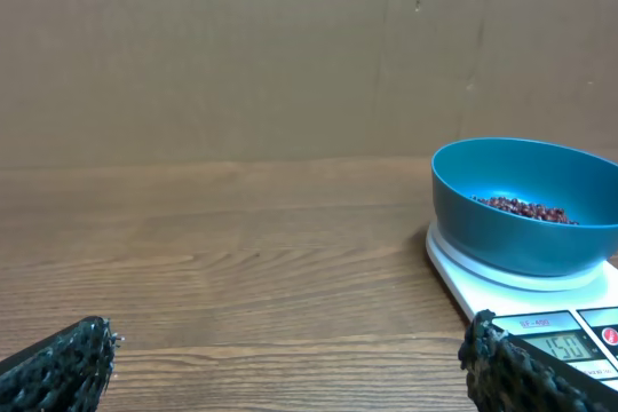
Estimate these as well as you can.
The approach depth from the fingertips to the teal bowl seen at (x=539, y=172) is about 289 millimetres.
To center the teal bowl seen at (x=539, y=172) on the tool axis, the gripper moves 256 millimetres right and 63 millimetres down.
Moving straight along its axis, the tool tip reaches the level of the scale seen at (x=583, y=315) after 151 millimetres.
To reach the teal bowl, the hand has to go right.
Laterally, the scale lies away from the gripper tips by 227 millimetres right.
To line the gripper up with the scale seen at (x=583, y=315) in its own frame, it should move 227 millimetres right and 130 millimetres down.
